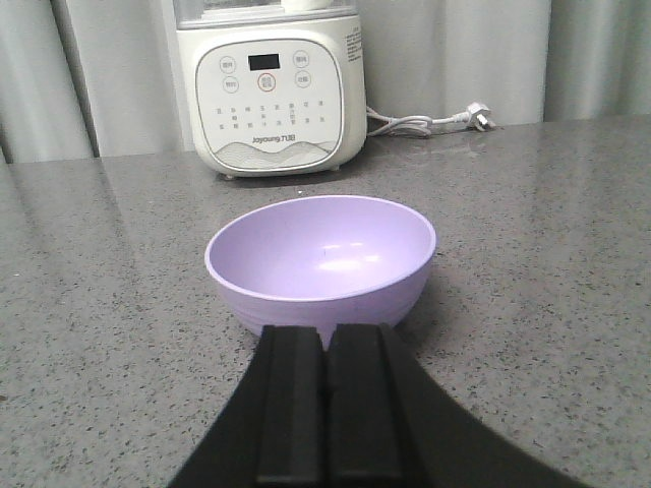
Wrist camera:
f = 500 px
<question>Could you check which is nearer to the camera, the surface at x=456, y=249 or the surface at x=528, y=115?</question>
<answer>The surface at x=456, y=249.</answer>
<question>How far back from the lens is the surface at x=507, y=92?</question>
<answer>690 mm.</answer>
<question>Which is farther from the spot the photo was taken from, the surface at x=254, y=214 or the surface at x=598, y=206?</question>
<answer>The surface at x=598, y=206.</answer>
<question>Roughly how far is the surface at x=528, y=115 from the surface at x=507, y=92 in the actual scene?</question>
<answer>44 mm.</answer>
<question>For the surface at x=96, y=51 and the surface at x=7, y=350, which is farther from the camera?</question>
<answer>The surface at x=96, y=51.</answer>
<question>For the log: distance between the surface at x=456, y=249 and the surface at x=7, y=350?</question>
<answer>315 mm.</answer>
